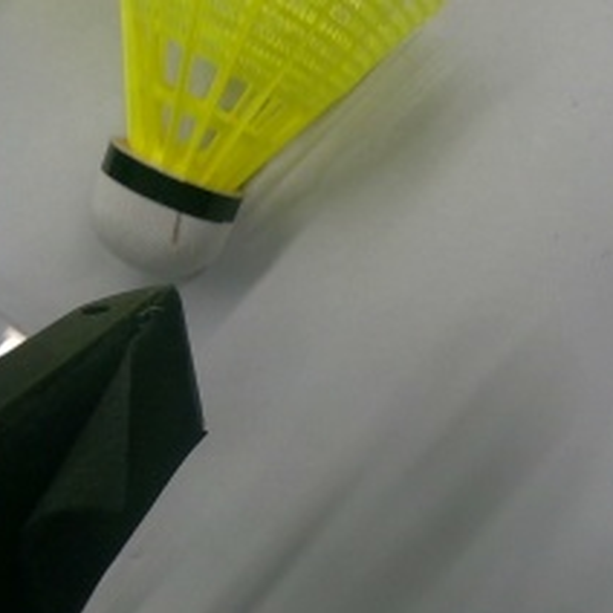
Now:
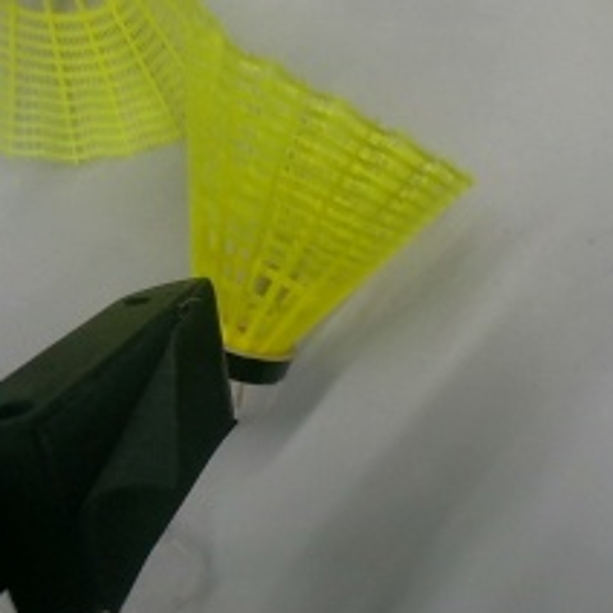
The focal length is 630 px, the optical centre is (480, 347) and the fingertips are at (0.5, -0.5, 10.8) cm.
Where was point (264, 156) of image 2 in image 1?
out of view
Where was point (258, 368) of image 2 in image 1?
[201, 200]
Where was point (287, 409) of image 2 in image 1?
[237, 267]
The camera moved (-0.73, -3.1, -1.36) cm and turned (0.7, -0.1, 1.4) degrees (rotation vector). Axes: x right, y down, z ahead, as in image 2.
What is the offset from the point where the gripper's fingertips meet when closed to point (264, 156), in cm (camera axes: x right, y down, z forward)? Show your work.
Match in image 1: out of view, so can't triangulate
Depth ≈ 12.4 cm
Right of the camera = (x - centre x) * depth / focal length = (264 - 480) * 12.4 / 630 = -4.3 cm
Down from the camera = (y - centre y) * depth / focal length = (156 - 347) * 12.4 / 630 = -3.8 cm
From the fingertips = (right, down, depth) - fingertips = (-4.3, -3.8, 12.4) - (0.5, -0.5, 10.8) = (-4.8, -3.3, 1.6) cm
Between the fingers? no
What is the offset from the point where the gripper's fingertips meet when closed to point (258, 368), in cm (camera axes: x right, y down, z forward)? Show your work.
Match in image 1: (201, 200)
Lens distortion: small
With the camera's turn undone = (201, 200) rotated by (-0.7, 0.1, -1.4) degrees = (200, 215)
Disparity in y = 215 - 368 = -153 px
Pixels from centre = 215 - 347 = -132 px
Depth = (focal length * move down - pixels from centre * move ahead) / disparity = (630 * (-3.1) - (-132) * (-1.36)) / (-153) = (-1953 - 179.52) / (-153) = -2132.52 / (-153) = 13.9 cm
Right of the camera = (x - centre x) * depth / focal length = (258 - 480) * 13.9 / 630 = -4.9 cm
Down from the camera = (y - centre y) * depth / focal length = (368 - 347) * 13.9 / 630 = 0.5 cm
From the fingertips = (right, down, depth) - fingertips = (-4.9, 0.5, 13.9) - (0.5, -0.5, 10.8) = (-5.4, 1.0, 3.1) cm
Between the fingers? no
